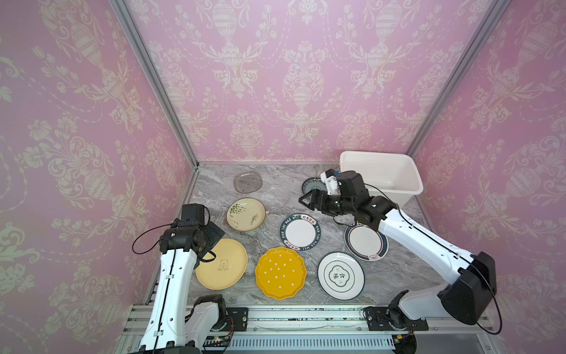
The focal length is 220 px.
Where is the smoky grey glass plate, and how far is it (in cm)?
(246, 182), 115.1 cm
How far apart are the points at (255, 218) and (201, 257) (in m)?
0.37
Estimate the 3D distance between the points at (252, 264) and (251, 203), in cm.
27.4
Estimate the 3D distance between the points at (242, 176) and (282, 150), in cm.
26.0
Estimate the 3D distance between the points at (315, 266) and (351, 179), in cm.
45.4
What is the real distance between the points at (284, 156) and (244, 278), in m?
0.67
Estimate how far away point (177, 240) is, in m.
0.50
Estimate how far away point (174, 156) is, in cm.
106.4
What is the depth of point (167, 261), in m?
0.47
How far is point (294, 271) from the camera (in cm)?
85.2
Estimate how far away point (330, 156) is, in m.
1.24
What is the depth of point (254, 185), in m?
1.14
